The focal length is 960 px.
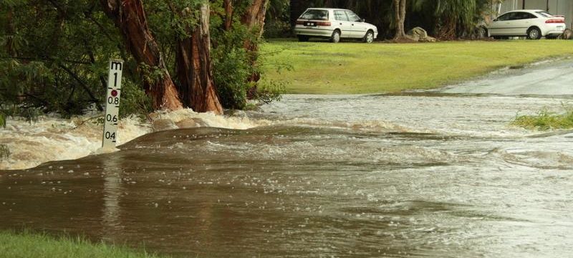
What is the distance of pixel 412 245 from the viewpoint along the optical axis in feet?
25.1

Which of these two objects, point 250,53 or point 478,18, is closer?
point 250,53

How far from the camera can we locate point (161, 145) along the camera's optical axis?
46.2 feet

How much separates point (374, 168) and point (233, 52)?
812 cm

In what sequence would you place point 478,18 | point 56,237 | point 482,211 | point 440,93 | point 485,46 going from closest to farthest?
1. point 56,237
2. point 482,211
3. point 440,93
4. point 485,46
5. point 478,18

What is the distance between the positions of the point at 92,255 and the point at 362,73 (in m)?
24.3

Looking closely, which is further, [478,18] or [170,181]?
[478,18]

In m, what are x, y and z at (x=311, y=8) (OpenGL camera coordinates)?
(1.17, 5.54, -44.19)

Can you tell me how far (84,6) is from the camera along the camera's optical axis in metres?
16.9

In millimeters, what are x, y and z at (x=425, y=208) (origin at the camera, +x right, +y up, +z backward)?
(1329, -762, -9180)

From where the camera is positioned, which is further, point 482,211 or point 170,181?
point 170,181

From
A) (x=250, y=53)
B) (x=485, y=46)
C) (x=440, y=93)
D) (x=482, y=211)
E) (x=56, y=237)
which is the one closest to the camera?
(x=56, y=237)

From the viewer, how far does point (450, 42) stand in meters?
44.1

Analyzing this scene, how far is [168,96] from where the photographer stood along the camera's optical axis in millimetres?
17672

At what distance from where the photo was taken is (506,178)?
11.2 metres

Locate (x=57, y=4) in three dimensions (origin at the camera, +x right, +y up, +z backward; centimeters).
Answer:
(-398, 216, -1675)

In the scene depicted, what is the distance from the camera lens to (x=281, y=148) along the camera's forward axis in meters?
13.6

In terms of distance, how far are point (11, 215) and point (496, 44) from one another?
36.2 meters

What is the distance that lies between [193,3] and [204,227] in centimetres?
902

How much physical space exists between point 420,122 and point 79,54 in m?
6.51

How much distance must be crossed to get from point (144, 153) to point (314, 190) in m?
3.76

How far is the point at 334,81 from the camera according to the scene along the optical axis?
2889 centimetres

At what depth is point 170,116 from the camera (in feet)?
56.2
